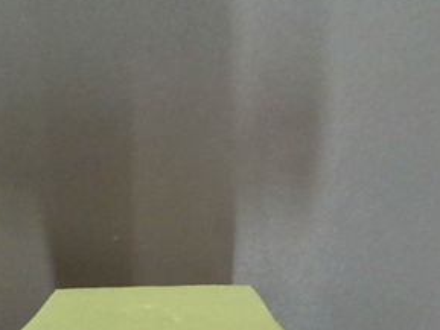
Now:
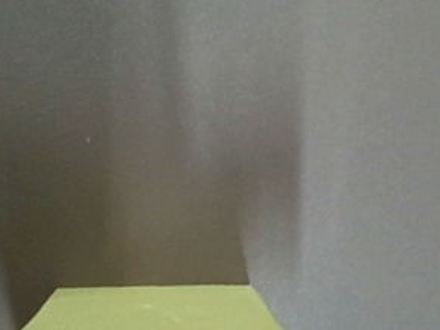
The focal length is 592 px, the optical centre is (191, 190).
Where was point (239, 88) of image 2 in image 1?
[239, 201]
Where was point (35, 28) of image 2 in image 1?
[75, 153]
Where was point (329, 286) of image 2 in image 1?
out of view
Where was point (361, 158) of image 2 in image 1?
[343, 258]
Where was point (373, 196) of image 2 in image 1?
[354, 289]
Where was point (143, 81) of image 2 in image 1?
[160, 194]
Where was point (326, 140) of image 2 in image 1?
[312, 243]
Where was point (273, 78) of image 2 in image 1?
[267, 193]
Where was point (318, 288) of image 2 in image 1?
out of view
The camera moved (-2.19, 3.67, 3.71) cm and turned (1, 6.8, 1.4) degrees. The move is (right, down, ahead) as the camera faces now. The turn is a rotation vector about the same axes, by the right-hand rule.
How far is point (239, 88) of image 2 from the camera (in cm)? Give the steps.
Match in image 1: (239, 201)
Lens distortion: small
Corrected for the turn = (239, 201) rotated by (-1, -6.8, -1.4) degrees = (169, 211)
Disparity in y = 211 - 88 = 123 px
Pixels from centre = 211 - 190 = 21 px
Depth = (focal length * move down - pixels from centre * move ahead) / disparity = (592 * 3.67 - 21 * 3.71) / 123 = (2172.64 - 77.91) / 123 = 2094.73 / 123 = 17.0 cm
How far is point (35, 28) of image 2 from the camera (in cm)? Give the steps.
Match in image 1: (75, 153)
Lens distortion: small
Corrected for the turn = (75, 153) rotated by (-1, -6.8, -1.4) degrees = (-1, 166)
Disparity in y = 166 - 28 = 138 px
Pixels from centre = 166 - 190 = -24 px
Depth = (focal length * move down - pixels from centre * move ahead) / disparity = (592 * 3.67 - (-24) * 3.71) / 138 = (2172.64 - (-89.04)) / 138 = 2261.68 / 138 = 16.4 cm
